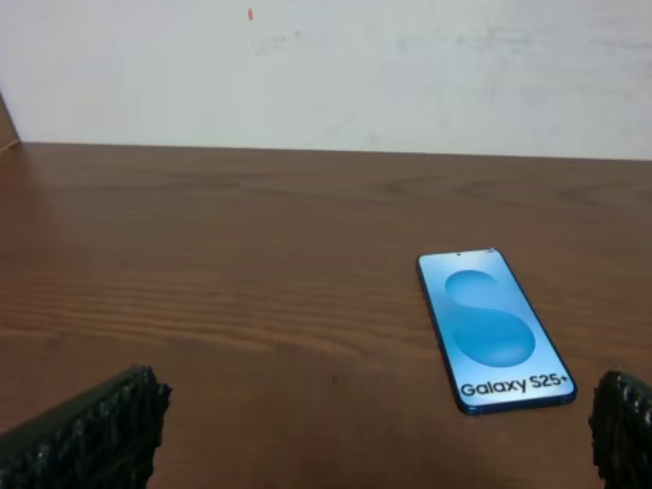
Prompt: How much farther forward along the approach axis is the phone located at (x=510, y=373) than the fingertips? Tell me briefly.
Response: 15.7 cm ahead.

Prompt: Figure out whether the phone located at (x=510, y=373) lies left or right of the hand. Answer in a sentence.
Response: It's right for the phone located at (x=510, y=373).

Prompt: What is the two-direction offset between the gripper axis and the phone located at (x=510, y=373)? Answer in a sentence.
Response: It's 8.2 cm to the right and 14.2 cm down in the gripper's frame.

